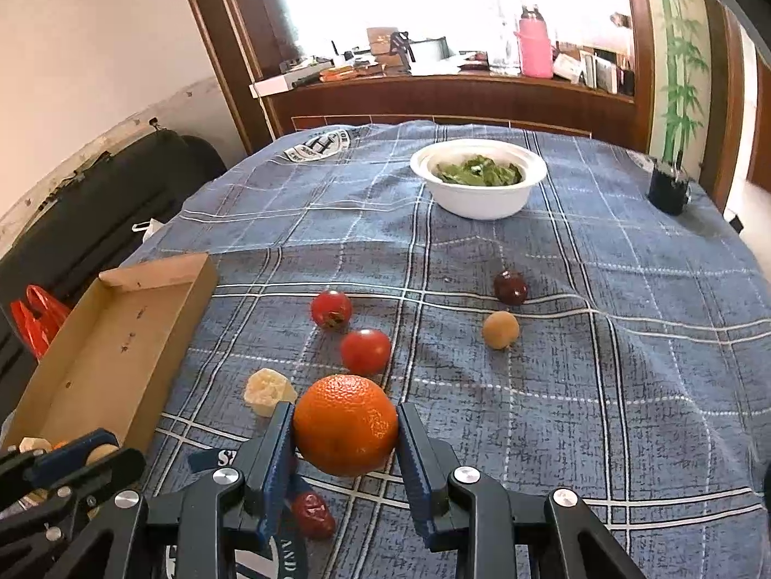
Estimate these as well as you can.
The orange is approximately 1.3 in in width.
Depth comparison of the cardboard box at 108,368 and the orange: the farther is the cardboard box.
